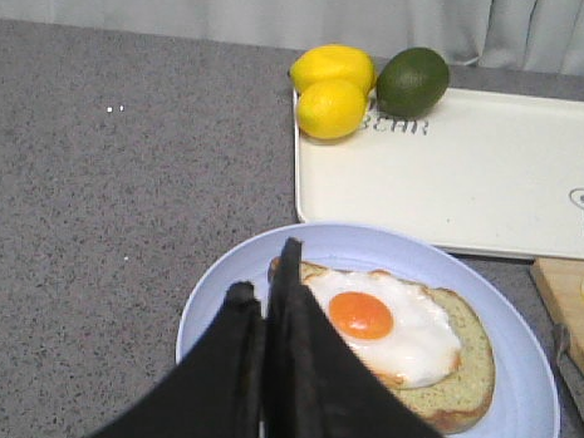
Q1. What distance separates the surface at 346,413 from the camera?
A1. 7.5 centimetres.

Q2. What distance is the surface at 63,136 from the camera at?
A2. 55.1 centimetres.

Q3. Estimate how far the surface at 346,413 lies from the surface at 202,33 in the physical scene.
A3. 71.7 centimetres.

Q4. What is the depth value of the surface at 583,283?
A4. 46.3 centimetres.

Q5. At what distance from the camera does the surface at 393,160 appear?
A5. 58.5 centimetres.

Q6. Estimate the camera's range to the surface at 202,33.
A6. 73.8 centimetres.

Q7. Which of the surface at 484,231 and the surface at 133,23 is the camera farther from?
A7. The surface at 133,23.

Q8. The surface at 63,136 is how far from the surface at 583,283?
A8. 44.6 centimetres.

